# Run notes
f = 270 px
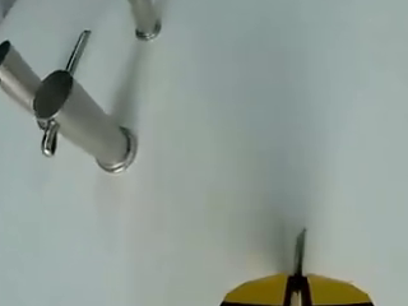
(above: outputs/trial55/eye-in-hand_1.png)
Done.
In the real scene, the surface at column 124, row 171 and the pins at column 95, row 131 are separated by 4 cm, point to point.
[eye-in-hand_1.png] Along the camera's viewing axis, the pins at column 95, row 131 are 11 cm out.
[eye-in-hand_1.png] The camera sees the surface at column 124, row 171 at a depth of 14 cm.
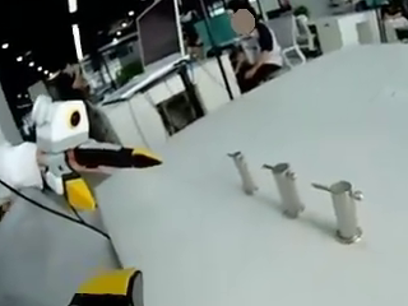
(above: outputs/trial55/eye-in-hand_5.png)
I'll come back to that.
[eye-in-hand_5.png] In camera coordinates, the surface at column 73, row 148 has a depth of 37 cm.
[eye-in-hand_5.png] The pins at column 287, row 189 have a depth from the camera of 28 cm.
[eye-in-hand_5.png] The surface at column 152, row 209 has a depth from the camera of 45 cm.
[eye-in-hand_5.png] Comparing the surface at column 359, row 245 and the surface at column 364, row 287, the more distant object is the surface at column 359, row 245.
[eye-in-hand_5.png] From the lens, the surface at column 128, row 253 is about 37 cm away.
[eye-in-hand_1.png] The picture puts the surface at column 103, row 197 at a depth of 14 cm.
